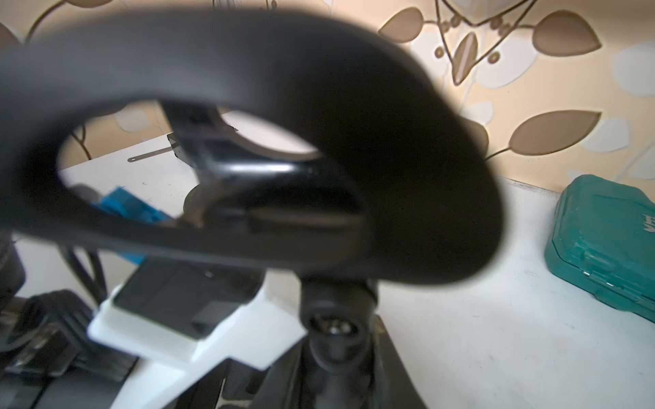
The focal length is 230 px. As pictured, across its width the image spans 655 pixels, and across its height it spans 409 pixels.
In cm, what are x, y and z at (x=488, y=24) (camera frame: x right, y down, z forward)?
(24.7, -26.2, 36.5)

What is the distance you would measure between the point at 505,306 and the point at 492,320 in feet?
0.084

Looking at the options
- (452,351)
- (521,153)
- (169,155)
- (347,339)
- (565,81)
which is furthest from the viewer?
(169,155)

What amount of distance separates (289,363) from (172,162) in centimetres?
51.9

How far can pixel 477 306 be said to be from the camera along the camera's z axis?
243mm

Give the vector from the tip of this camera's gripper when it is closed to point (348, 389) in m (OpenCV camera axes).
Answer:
(0.004, -0.004, -0.034)

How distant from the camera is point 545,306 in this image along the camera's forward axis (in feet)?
0.801

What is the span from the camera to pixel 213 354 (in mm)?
67

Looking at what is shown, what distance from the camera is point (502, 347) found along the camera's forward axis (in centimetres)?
21.4

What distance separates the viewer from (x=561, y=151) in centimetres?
40.2

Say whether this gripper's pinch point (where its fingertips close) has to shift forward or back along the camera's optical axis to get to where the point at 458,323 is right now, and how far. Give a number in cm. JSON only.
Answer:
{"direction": "forward", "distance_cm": 13.5}

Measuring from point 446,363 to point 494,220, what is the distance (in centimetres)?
22.1

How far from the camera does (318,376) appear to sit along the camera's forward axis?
0.208ft

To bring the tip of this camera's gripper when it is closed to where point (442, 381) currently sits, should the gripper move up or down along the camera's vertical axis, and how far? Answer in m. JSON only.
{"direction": "down", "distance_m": 0.092}

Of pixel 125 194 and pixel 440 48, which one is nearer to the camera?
pixel 125 194

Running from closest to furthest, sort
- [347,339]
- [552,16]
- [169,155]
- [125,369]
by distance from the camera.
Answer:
[347,339] → [125,369] → [552,16] → [169,155]

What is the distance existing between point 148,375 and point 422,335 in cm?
21.6

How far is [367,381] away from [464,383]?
0.190m

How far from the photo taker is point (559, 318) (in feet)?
0.769

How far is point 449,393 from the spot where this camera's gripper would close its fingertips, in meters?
0.163

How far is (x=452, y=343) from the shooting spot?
21.6 cm

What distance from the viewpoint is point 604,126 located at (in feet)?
1.183

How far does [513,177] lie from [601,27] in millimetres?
229

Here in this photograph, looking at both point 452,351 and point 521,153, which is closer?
point 452,351

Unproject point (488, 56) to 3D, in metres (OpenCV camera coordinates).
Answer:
(0.261, -0.226, 0.386)

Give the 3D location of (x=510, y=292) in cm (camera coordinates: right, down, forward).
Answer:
(19.8, 9.6, 25.5)
